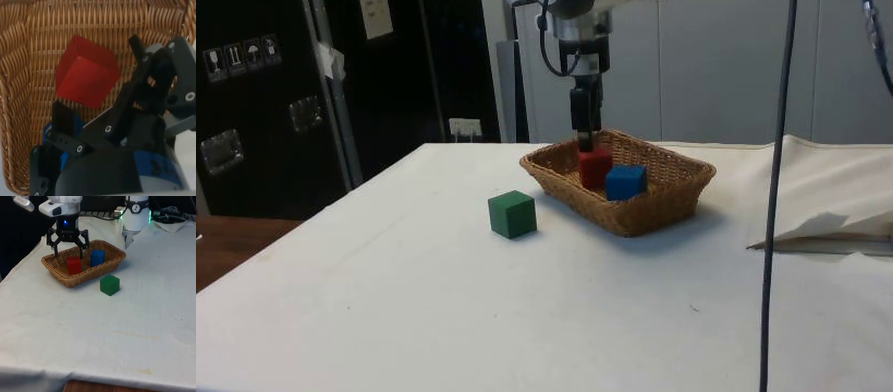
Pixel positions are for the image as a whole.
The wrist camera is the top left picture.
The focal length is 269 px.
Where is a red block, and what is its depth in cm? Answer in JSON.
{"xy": [86, 72], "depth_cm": 26.2}
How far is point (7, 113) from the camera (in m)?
0.302
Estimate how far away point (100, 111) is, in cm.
35.9
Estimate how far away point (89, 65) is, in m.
0.256
